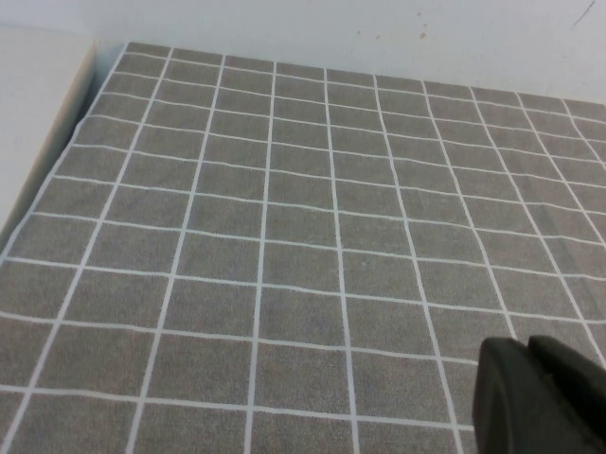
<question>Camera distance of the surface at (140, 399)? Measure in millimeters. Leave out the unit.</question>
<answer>272</answer>
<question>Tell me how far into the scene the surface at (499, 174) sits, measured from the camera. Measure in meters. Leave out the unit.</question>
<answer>0.483</answer>
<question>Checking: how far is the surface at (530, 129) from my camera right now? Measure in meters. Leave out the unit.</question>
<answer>0.557</answer>
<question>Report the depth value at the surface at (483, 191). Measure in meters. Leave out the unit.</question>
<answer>0.458</answer>
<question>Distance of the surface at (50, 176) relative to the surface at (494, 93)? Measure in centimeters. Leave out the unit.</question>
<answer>44.7</answer>
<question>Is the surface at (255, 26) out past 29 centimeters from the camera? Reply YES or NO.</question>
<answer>YES.</answer>
